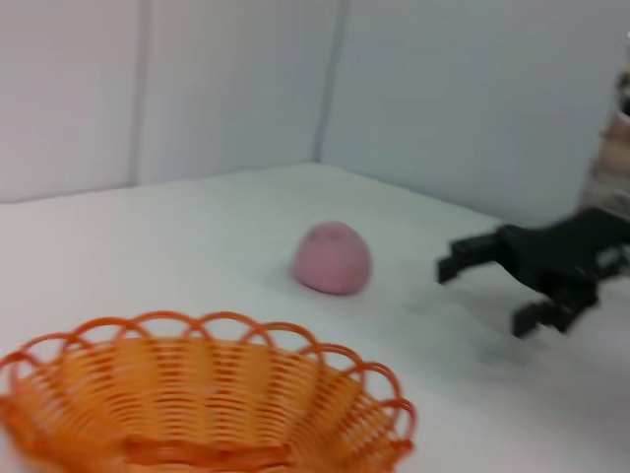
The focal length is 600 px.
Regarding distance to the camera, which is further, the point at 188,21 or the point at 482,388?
the point at 188,21

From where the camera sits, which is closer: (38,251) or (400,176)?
(38,251)

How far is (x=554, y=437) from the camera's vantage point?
0.334m

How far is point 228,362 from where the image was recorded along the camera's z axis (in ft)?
0.956

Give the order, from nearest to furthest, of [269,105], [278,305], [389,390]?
1. [389,390]
2. [278,305]
3. [269,105]

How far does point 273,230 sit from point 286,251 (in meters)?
0.053

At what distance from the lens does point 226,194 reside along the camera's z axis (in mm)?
629

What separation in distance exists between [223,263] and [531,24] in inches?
19.31

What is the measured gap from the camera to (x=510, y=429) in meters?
0.332

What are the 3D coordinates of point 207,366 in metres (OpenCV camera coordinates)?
(-0.049, 0.061, 0.289)

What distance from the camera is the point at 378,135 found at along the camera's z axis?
0.818m

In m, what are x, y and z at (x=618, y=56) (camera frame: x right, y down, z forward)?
(0.348, -0.205, 0.680)

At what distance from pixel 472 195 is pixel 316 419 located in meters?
0.568

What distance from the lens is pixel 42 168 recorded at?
49.4 cm

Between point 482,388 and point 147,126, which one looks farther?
point 147,126

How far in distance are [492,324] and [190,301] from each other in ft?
0.755

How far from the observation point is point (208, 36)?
0.596 metres

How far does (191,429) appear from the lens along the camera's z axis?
26.6cm

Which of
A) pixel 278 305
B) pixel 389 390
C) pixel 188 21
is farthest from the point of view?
pixel 188 21

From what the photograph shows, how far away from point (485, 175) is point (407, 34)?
20.6cm

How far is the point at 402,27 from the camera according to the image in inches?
30.27

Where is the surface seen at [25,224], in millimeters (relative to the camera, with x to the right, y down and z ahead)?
(-210, -11, 448)

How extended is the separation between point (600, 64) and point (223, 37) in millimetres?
425
